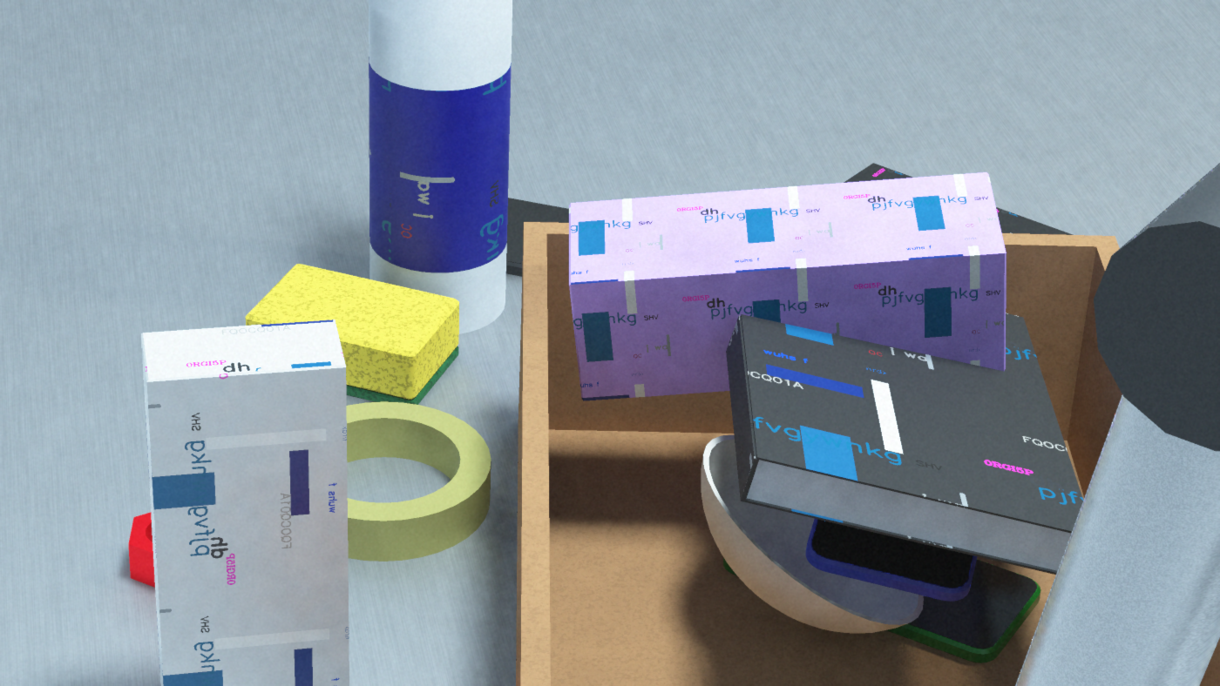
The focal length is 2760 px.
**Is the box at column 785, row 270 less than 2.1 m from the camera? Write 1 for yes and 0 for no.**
1

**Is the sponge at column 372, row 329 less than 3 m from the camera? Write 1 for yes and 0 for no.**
1

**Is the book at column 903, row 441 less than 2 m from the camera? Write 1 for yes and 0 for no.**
1

